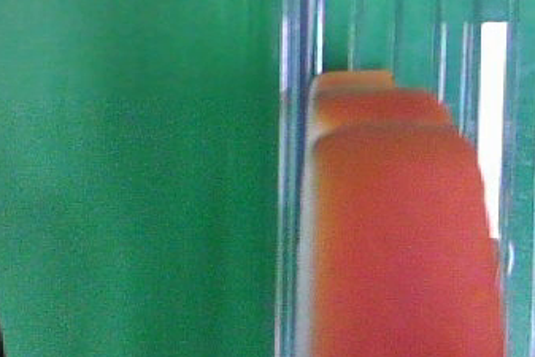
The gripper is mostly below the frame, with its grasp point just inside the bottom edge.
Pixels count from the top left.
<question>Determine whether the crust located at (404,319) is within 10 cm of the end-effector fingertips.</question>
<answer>yes</answer>
